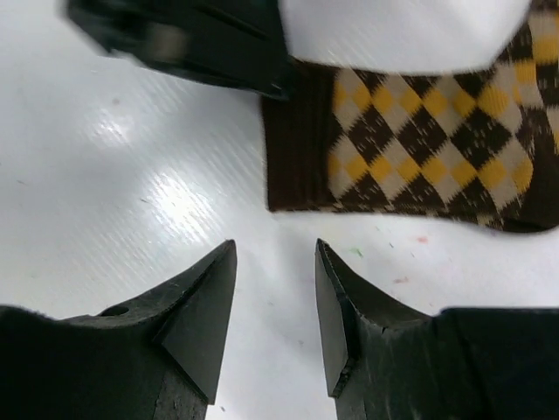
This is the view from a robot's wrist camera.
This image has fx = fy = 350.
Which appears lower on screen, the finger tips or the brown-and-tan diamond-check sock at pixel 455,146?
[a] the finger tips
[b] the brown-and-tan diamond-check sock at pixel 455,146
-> a
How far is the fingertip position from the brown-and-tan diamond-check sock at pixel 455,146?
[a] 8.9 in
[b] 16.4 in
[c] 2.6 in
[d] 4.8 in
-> d
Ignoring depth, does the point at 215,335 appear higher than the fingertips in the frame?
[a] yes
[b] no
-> b
